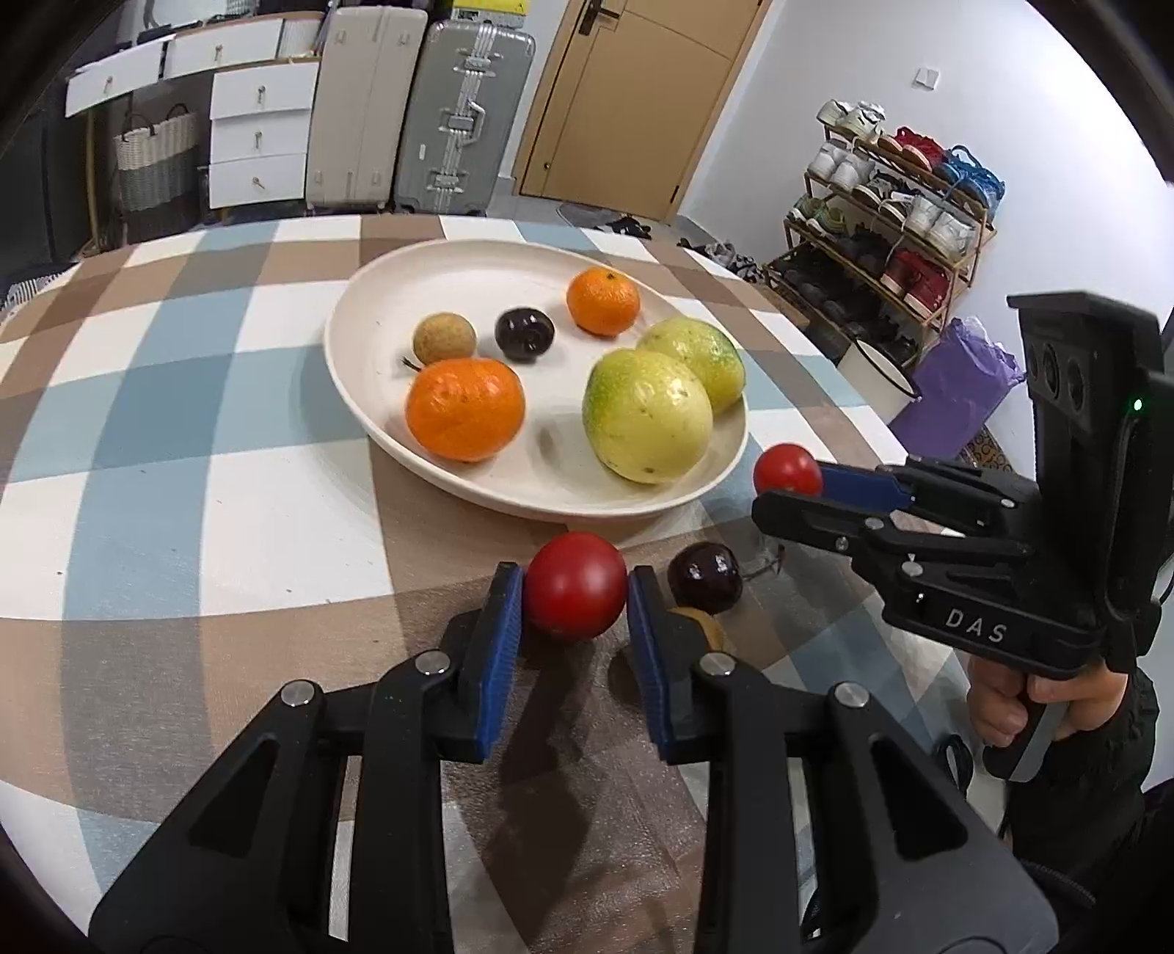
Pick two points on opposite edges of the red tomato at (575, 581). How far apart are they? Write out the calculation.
Actual size ≈ 3.5 cm
Edge pixels: (575, 531), (575, 641)
Size in the image = 641 − 531 = 110 px
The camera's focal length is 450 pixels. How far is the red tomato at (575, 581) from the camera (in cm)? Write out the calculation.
Distance from the camera = focal length × actual size / size in the image = 450 × 3.5 / 110 = 14.3 cm
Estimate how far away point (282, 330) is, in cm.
22.3
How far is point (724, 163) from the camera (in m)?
2.200
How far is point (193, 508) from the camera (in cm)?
13.9
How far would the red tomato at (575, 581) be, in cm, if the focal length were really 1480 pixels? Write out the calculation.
Distance from the camera = focal length × actual size / size in the image = 1480 × 3.5 / 110 = 47.1 cm
